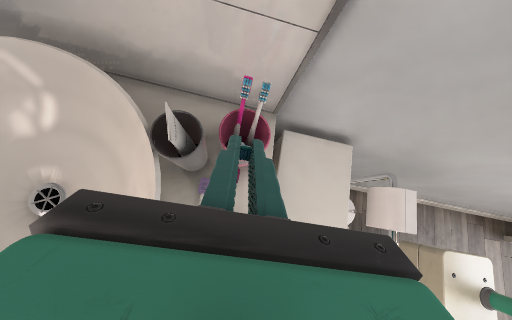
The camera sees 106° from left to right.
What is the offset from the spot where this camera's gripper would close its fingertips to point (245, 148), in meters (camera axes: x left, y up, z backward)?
(-0.002, -0.002, 0.024)

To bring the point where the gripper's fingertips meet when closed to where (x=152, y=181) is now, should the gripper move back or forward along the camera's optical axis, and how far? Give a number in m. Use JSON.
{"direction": "forward", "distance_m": 0.037}

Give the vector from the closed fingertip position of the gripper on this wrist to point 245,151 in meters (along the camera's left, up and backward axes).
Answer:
(-0.002, -0.005, 0.022)

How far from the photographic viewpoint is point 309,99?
377 mm

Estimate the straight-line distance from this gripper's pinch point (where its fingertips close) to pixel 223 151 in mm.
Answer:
54

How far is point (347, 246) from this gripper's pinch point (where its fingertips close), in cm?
14.8

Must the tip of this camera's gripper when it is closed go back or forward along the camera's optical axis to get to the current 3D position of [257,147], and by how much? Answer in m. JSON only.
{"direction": "back", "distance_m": 0.026}

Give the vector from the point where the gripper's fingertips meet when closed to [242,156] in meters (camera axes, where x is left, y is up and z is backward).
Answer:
(0.001, -0.010, 0.020)

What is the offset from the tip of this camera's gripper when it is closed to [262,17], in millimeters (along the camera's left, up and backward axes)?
(-19, 148, -13)

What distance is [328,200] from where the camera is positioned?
1.536 feet

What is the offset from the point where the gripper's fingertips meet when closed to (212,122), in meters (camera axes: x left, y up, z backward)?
(0.079, 0.065, -0.198)

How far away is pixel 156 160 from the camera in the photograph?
0.249 meters

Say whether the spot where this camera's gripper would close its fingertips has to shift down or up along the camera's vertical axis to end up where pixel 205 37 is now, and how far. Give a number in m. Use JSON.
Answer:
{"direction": "up", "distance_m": 0.152}

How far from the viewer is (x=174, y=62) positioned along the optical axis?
1.066 ft

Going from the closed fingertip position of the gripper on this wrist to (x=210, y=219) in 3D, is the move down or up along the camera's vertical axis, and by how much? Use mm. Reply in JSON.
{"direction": "down", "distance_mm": 35}

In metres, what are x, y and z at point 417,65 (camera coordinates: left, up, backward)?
(-0.214, 0.125, -0.258)

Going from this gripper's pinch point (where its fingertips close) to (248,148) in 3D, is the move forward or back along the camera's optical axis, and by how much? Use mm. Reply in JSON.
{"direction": "back", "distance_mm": 23}
